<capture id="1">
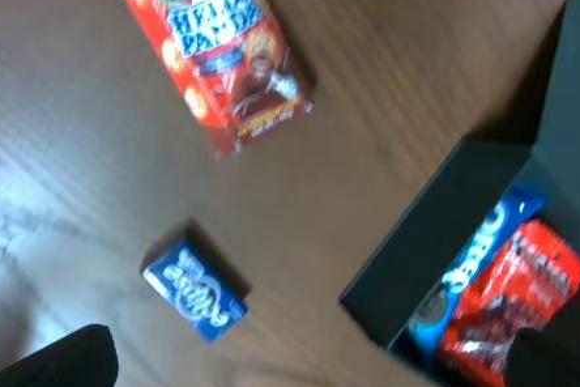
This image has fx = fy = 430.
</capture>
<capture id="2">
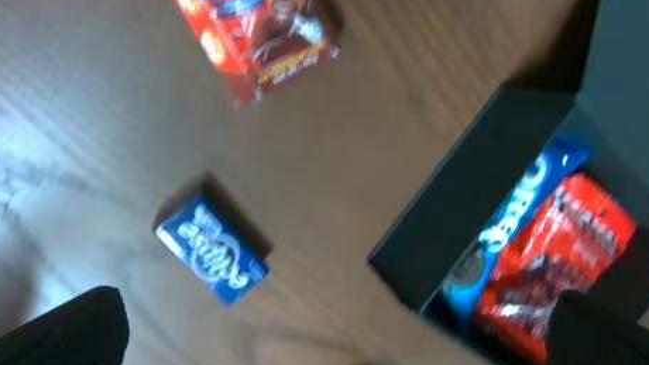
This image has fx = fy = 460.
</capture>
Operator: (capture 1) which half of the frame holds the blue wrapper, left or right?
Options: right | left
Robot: left
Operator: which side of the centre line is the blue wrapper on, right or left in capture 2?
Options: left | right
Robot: left
